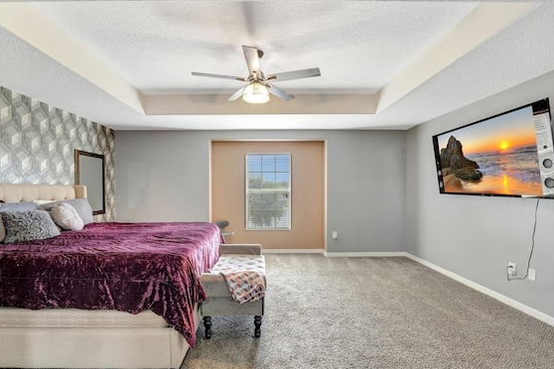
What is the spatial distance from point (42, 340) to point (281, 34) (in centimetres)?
295

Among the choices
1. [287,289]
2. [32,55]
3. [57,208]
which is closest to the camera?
[32,55]

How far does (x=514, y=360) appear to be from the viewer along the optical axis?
237 cm

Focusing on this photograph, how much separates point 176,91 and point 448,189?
3924 millimetres

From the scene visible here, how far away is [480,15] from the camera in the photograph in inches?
97.6

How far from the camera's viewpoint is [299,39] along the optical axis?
2.96 metres

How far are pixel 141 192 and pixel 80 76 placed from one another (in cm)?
304

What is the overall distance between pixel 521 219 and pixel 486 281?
0.91m

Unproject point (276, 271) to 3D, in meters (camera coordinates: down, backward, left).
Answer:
(1.30, -4.79, 0.01)

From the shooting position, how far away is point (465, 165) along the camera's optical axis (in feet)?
13.1

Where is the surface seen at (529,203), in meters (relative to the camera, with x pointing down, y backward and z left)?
(0.19, -3.30, -2.48)

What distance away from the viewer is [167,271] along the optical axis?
210cm

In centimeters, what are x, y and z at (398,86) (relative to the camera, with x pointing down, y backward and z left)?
(-116, -394, -143)

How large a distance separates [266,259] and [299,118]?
7.99 feet

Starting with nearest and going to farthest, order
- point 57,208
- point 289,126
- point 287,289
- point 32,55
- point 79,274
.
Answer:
point 79,274 < point 32,55 < point 57,208 < point 287,289 < point 289,126

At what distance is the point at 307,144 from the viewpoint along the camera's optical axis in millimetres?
6220

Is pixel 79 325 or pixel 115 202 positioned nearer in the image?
pixel 79 325

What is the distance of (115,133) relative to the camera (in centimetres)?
573

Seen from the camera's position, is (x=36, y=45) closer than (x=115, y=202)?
Yes

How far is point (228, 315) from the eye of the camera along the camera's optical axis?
2.83 metres

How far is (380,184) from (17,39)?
5344 millimetres

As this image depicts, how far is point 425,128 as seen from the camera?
207 inches

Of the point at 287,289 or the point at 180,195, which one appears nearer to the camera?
the point at 287,289
